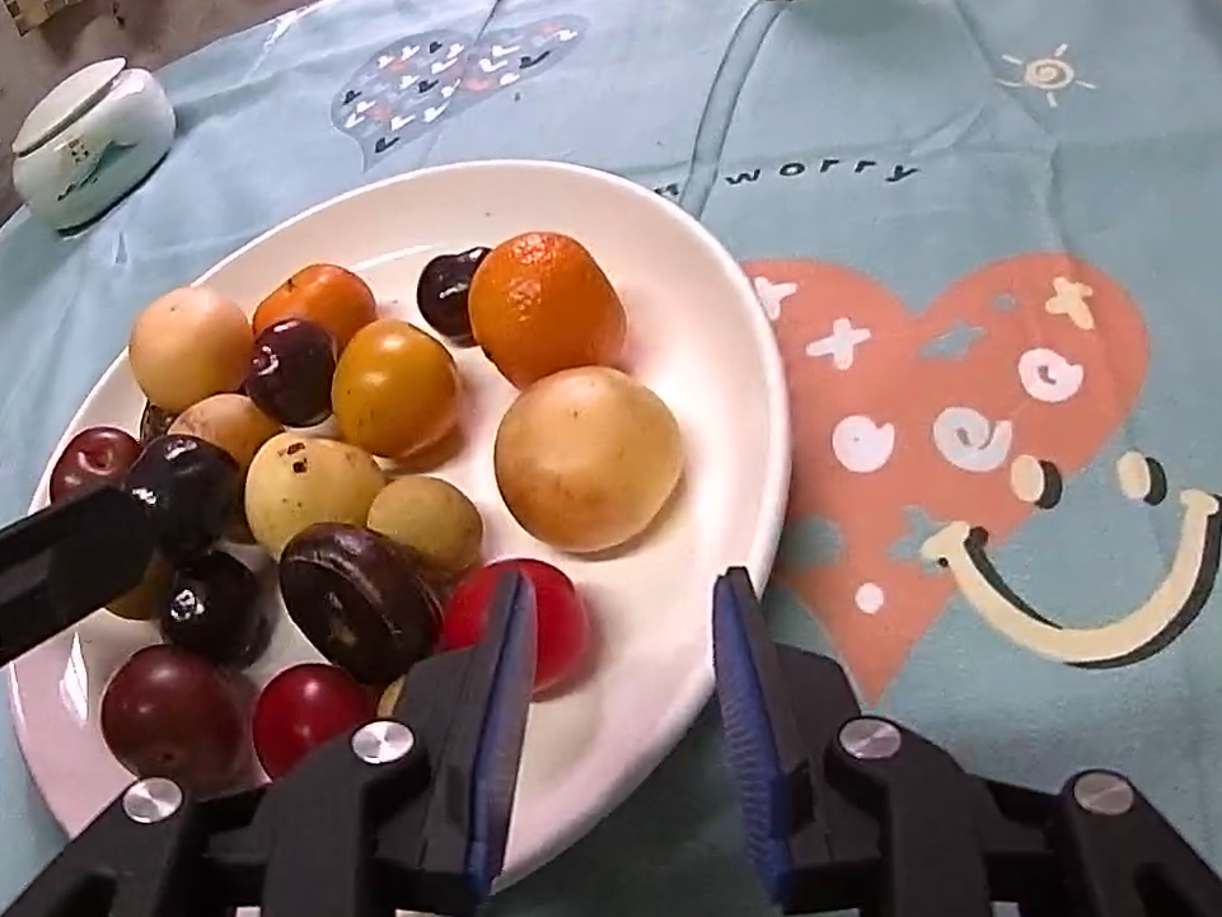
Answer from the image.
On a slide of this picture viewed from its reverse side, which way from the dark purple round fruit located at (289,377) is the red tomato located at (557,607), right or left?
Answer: left
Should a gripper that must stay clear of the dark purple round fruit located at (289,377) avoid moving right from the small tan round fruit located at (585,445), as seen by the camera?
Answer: no
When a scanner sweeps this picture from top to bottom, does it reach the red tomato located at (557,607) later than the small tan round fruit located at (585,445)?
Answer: yes
